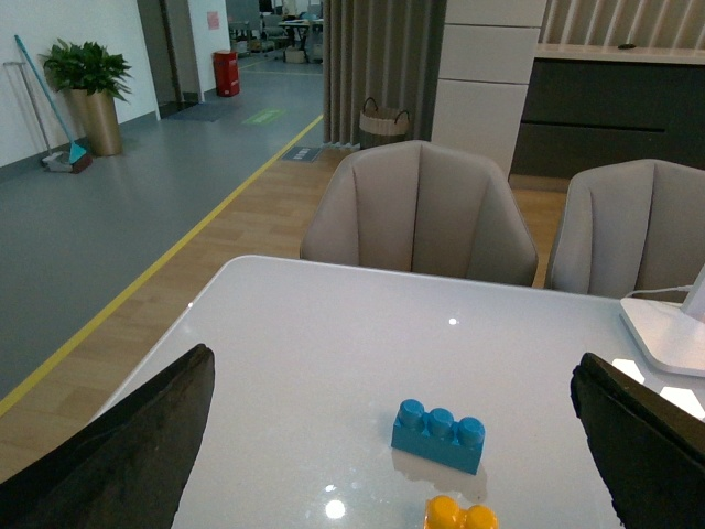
For the log: distance between the point at (289, 325) and the blue brick located at (437, 435) in mm? Reply in plain English.
It's about 315 millimetres.
How far off is the blue brick located at (437, 435) from whoever took this picture in mm? Reply in plain English.
The blue brick located at (437, 435) sits about 449 millimetres away.
depth from camera for the point at (327, 406)
In mm, please. Reply in plain English.
Depth: 544 millimetres.
What's the range from the camera to the point at (84, 348) in mm? Reply in plain English.
Roughly 1650 millimetres from the viewpoint.
I want to know how far the point at (665, 320) is from the camera. In mm, please. Reply in plain English.
Somewhere near 687 millimetres.
How far from the camera would you say the point at (682, 357) is in mm? Reply in plain English.
607 millimetres or so.
